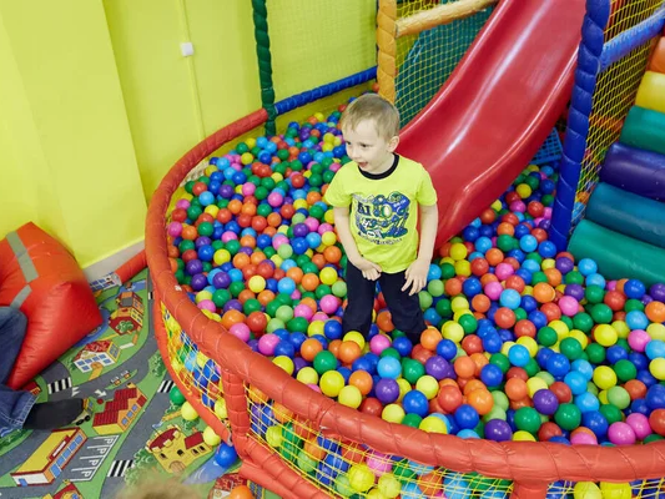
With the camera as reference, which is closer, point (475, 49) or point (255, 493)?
point (255, 493)

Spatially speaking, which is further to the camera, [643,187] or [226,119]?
[226,119]

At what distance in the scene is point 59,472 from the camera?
2306 mm

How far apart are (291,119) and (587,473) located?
3318 millimetres

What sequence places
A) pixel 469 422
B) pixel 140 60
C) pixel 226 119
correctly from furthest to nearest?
pixel 226 119 → pixel 140 60 → pixel 469 422

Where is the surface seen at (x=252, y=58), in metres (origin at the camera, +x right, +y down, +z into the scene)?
(-0.50, -1.20, 3.88)

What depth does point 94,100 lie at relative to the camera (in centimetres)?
288

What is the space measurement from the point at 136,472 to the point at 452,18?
2663 mm

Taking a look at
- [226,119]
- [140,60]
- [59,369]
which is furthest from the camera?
[226,119]

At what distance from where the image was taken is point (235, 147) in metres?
4.01

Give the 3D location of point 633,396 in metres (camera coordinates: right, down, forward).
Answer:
(1.16, 0.57, 2.36)

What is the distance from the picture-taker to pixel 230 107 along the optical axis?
3.88 meters

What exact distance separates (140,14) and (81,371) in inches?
70.3

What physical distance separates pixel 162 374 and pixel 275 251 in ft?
2.81

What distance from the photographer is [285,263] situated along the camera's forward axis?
3.06 meters

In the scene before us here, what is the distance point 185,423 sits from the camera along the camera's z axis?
2.48 m

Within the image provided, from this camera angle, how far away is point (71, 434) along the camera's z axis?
244 cm

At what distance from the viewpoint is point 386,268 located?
2.31 meters

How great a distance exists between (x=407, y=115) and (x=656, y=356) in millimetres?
2112

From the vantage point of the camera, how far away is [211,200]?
11.5 feet

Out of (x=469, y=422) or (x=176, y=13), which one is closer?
(x=469, y=422)

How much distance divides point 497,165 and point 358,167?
1123 millimetres

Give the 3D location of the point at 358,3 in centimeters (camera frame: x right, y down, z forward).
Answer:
(19, -176, 441)
